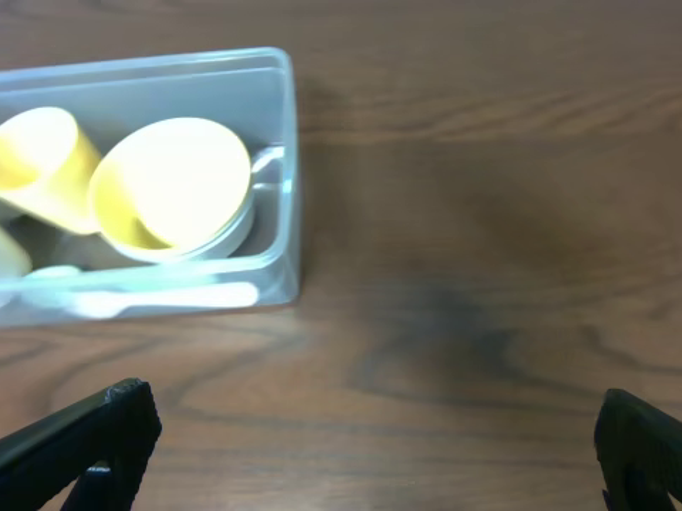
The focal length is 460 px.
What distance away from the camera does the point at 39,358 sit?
0.37 metres

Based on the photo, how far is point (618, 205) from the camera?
37.4 cm

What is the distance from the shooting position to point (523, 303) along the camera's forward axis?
345 millimetres

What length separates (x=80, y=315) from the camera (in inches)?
14.72

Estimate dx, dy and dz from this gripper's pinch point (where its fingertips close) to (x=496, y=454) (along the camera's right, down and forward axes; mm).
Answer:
(98, 99, 206)

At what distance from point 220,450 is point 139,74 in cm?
28.7

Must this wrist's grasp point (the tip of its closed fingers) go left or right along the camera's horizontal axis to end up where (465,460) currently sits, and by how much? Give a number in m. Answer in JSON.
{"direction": "right", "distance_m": 0.077}

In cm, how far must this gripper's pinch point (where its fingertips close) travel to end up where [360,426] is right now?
23.9

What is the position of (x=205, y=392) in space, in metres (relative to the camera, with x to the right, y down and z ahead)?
(-0.098, 0.100, 0.342)

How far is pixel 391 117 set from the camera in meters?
0.44

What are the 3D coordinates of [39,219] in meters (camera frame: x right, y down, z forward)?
(-0.268, -0.032, 0.425)

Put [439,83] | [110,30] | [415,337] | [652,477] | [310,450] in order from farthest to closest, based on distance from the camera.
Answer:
[110,30] → [439,83] → [415,337] → [310,450] → [652,477]

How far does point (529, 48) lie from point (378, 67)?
0.16 m

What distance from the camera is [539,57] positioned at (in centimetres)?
46.0

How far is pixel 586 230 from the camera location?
0.37 m

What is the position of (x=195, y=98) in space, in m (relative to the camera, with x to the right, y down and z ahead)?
(-0.117, -0.127, 0.379)

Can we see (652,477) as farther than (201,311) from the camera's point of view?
No

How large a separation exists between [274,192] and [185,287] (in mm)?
133

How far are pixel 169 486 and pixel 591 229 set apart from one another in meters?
0.37

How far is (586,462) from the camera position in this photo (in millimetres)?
292

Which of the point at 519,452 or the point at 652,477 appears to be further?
the point at 519,452

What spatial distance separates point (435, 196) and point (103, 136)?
29.7cm

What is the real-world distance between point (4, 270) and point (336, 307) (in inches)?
9.90

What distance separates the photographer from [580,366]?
31.9cm

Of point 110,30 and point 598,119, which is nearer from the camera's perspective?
point 598,119

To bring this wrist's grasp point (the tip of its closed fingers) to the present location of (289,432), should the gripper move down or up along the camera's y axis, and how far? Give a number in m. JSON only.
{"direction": "down", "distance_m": 0.088}

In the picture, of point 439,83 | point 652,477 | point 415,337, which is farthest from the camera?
point 439,83
